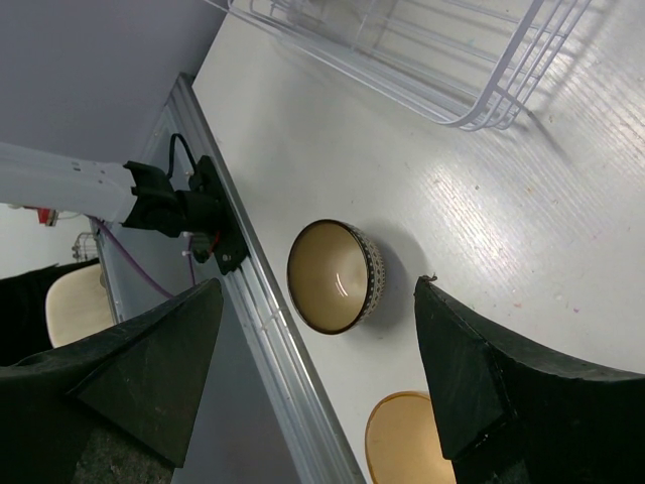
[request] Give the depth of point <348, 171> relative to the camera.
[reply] 45 centimeters.
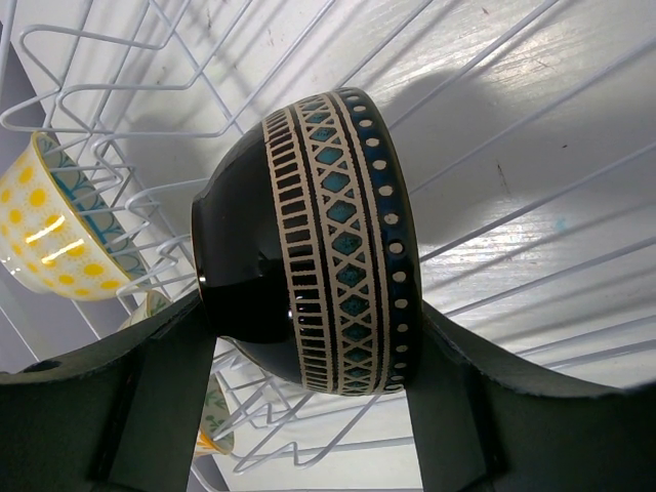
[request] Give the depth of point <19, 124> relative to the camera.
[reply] 38 centimeters.
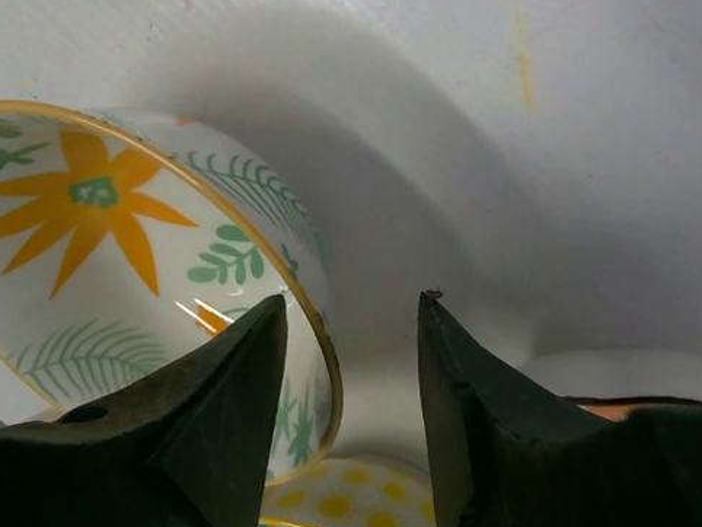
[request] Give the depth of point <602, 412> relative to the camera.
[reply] 12 centimeters.
